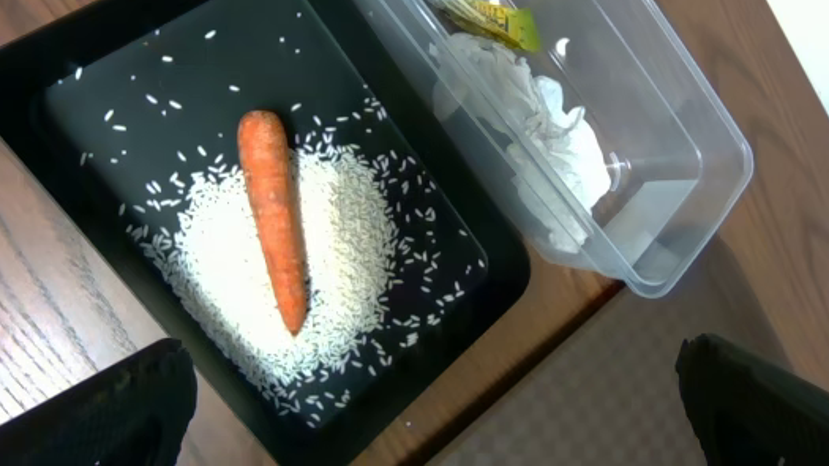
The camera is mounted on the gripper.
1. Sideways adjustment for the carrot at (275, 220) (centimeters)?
Left: 8.9 cm.
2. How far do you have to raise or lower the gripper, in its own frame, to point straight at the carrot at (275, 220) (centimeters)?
Down: 7.5 cm.
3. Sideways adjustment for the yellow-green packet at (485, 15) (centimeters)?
Right: 3.5 cm.
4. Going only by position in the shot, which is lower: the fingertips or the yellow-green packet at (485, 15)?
The fingertips.
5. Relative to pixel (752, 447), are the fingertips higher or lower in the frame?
Higher.
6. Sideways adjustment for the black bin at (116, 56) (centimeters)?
Left: 17.9 cm.
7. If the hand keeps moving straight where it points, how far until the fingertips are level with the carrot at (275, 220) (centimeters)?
18.1 cm.
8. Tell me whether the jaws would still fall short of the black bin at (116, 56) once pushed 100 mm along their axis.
Yes.
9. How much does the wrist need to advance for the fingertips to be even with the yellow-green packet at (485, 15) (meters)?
0.282 m.
